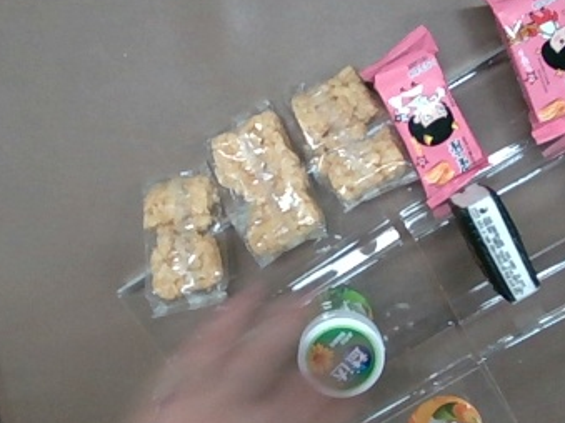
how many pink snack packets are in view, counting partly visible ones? two
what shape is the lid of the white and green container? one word round
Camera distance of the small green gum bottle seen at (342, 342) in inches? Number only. 15.7
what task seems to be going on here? arranging or picking packaged snacks
